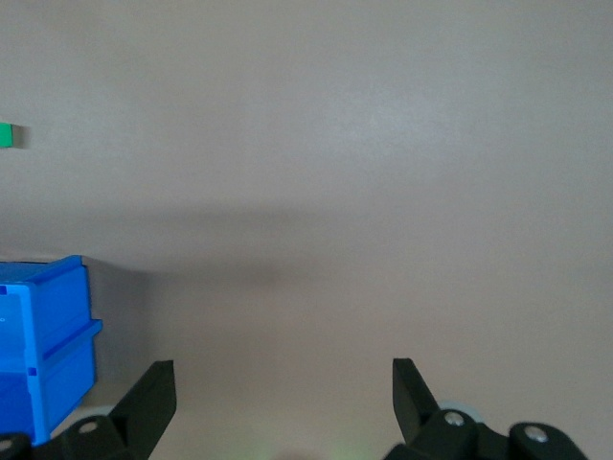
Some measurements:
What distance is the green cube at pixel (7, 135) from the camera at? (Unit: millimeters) 581
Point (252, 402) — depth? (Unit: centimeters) 66.4
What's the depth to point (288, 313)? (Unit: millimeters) 628
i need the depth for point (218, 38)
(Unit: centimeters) 55.1
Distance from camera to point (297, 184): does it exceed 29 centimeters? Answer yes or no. yes
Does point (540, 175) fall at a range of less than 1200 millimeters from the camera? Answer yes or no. yes
